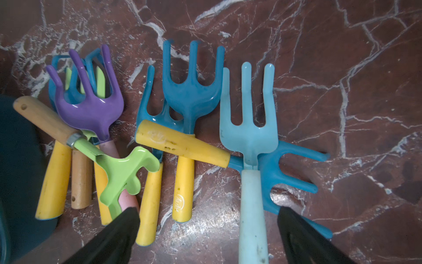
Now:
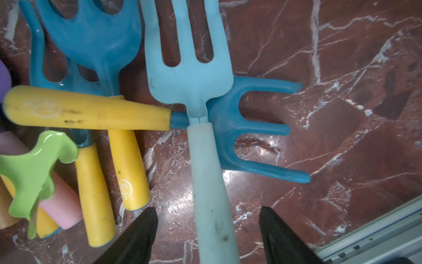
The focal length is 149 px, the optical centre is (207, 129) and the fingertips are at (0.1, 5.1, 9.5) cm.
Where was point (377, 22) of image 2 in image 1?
[395, 123]
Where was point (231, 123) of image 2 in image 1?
[270, 173]
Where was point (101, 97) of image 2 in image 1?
[188, 136]
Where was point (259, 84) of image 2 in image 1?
[296, 149]
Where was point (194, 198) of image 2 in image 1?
[242, 223]
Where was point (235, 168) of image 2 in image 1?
[268, 209]
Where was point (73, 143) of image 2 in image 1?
[157, 160]
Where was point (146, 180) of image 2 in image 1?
[192, 200]
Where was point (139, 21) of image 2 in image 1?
[220, 92]
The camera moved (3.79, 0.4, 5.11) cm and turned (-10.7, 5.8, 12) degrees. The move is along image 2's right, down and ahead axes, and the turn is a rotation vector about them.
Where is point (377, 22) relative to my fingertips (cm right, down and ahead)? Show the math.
Same point in image 1: (395, 123)
Lens distortion: small, but non-square pixels can throw off triangulation
Depth by eye ≈ 12.5 cm
Right of the camera ≈ 14.4 cm
Down from the camera ≈ -8.4 cm
Offset = (right, down, depth) - fingertips = (14.4, -8.4, 12.5) - (0.1, 5.1, 9.5) = (14.3, -13.5, 3.0) cm
Would closing now pinch that exact spot? no
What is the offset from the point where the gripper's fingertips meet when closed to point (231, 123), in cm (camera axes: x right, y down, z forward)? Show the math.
Same point in image 1: (270, 173)
Lens distortion: small
Without the rotation = (270, 173) rotated by (10.7, -5.8, -12) degrees = (256, 132)
Shift in x = 256 - 231 = 25 px
Pixels from centre = 256 - 207 = 49 px
Depth = (focal length · move right - pixels from centre · move ahead) / shift = (149 · 3.79 - 49 · 5.11) / 25 = (564.71 - 250.39) / 25 = 314.32 / 25 = 12.6 cm
Right of the camera = (x - centre x) · depth / focal length = (231 - 207) · 12.6 / 149 = 2.0 cm
Down from the camera = (y - centre y) · depth / focal length = (123 - 129) · 12.6 / 149 = -0.5 cm
Offset = (right, down, depth) - fingertips = (2.0, -0.5, 12.6) - (0.1, 5.1, 9.5) = (1.9, -5.6, 3.1) cm
Would closing now pinch that exact spot? no
